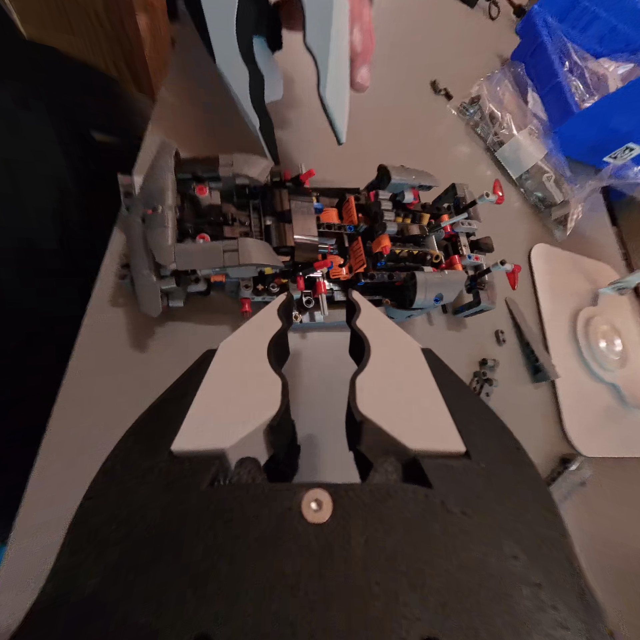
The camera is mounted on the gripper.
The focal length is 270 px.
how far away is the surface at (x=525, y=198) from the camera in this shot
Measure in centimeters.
33.7 centimeters
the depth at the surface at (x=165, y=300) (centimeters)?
16.1 centimeters
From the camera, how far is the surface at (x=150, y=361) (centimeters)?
15.8 centimeters
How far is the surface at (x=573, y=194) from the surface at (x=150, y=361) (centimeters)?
48.1 centimeters
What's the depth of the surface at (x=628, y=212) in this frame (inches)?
16.7 inches
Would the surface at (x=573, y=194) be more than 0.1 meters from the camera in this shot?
yes
